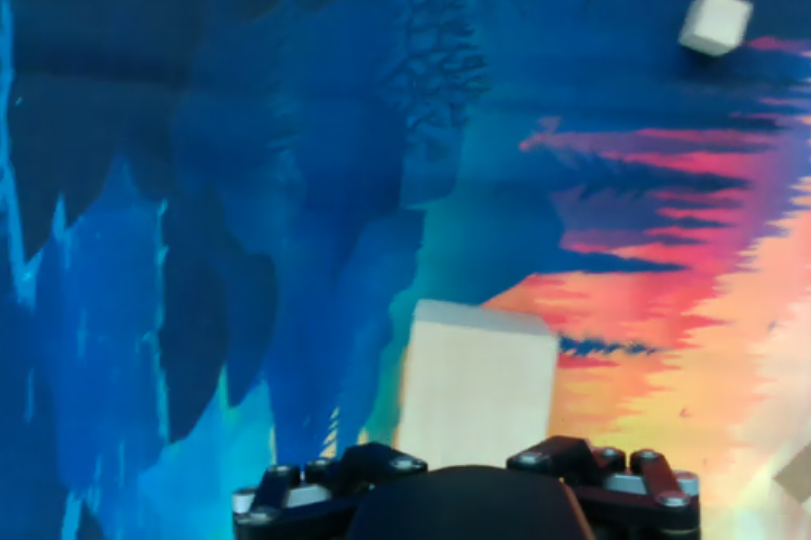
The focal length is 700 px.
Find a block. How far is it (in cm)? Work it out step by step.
Location: (477, 386)
Edges: (402, 381), (552, 398)
Span in pixels = sqrt((552 - 402)^2 + (398 - 381)^2) = 151 px
Actual span ≈ 6.4 cm
Distance from the camera = focal length * actual span / span in pixels = 700 * 6.4 / 151 = 29.7 cm
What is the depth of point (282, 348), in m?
0.351
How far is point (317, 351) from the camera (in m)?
0.352
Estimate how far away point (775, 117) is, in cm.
34.5
